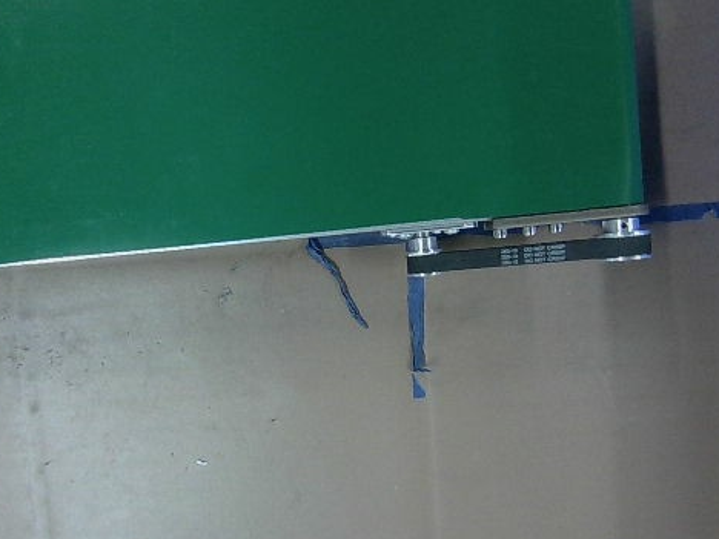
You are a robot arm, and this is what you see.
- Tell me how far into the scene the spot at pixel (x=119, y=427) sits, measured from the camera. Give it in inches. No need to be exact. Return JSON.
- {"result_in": 17}
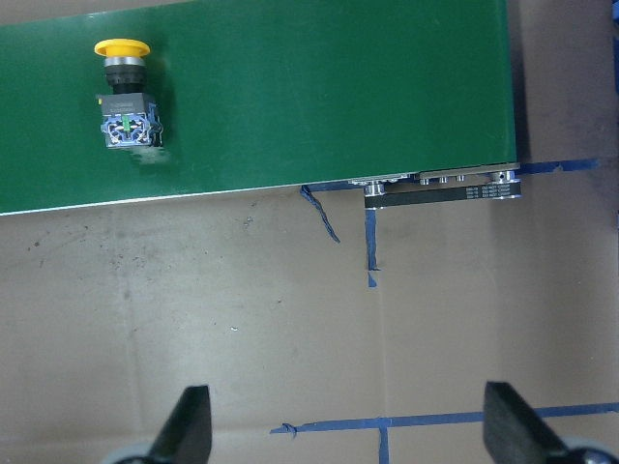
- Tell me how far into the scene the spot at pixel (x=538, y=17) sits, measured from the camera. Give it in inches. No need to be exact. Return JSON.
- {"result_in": 16}
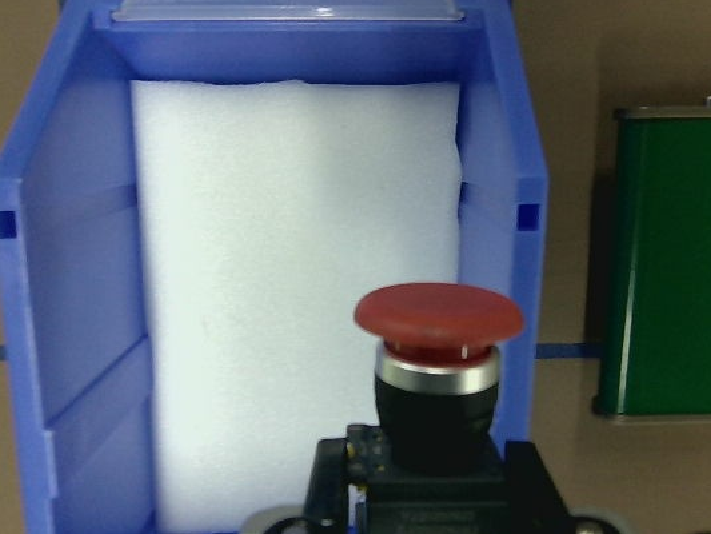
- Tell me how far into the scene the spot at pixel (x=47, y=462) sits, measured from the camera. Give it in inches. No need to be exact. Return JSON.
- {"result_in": 10}
